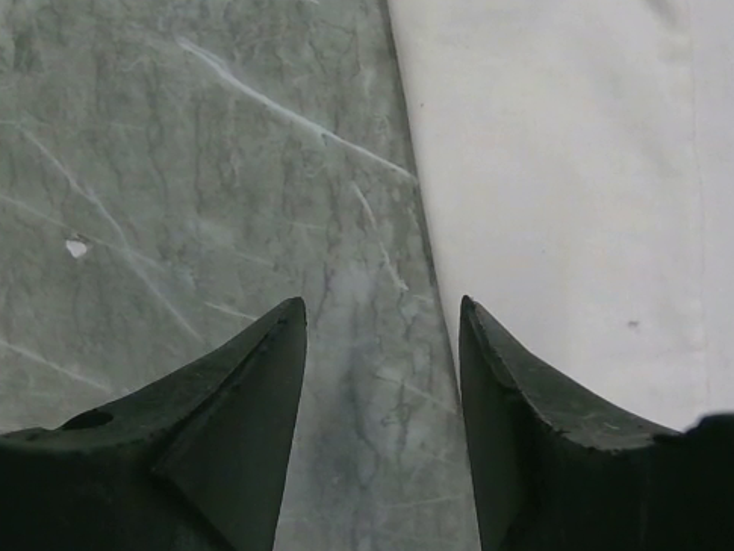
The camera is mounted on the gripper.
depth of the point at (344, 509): 259 mm.
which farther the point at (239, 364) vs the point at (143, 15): The point at (143, 15).
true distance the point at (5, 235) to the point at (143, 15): 92 mm.
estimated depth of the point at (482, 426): 106 mm.
